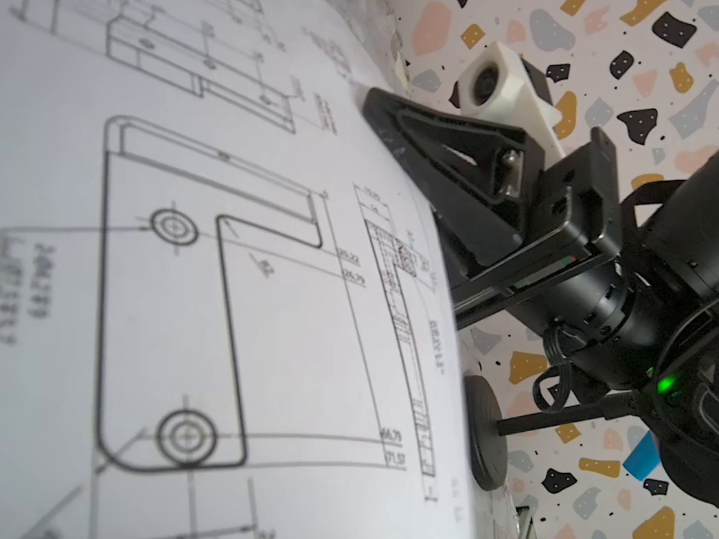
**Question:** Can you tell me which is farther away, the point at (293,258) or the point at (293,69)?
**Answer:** point at (293,69)

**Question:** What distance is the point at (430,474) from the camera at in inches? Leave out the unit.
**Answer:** 3.9

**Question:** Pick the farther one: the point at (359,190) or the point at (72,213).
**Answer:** point at (359,190)

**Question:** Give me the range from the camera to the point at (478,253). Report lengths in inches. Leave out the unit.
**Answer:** 7.5

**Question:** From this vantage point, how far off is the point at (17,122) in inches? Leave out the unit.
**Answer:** 2.7

